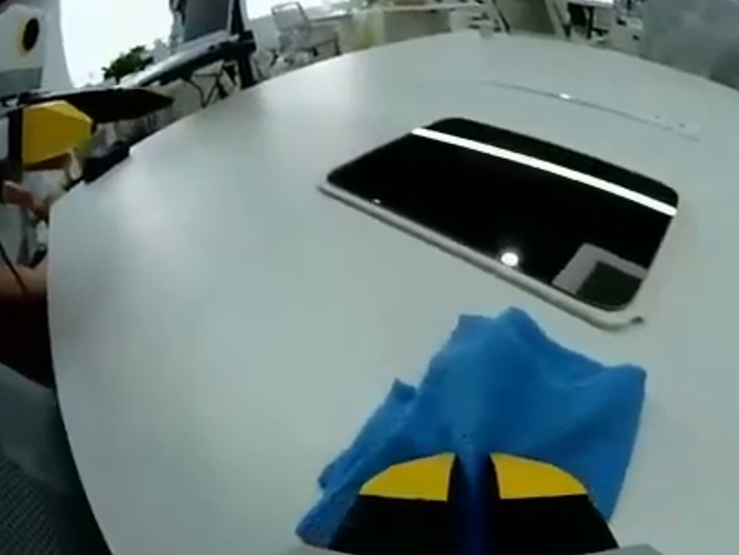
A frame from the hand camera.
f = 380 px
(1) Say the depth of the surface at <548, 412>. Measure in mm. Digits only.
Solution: 113
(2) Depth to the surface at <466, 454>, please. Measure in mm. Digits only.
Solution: 105
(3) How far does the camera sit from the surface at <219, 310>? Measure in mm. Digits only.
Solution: 204
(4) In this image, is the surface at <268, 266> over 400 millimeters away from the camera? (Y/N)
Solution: N
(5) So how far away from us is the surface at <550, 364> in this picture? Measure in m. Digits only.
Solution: 0.129
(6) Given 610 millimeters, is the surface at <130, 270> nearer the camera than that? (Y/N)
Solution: Y
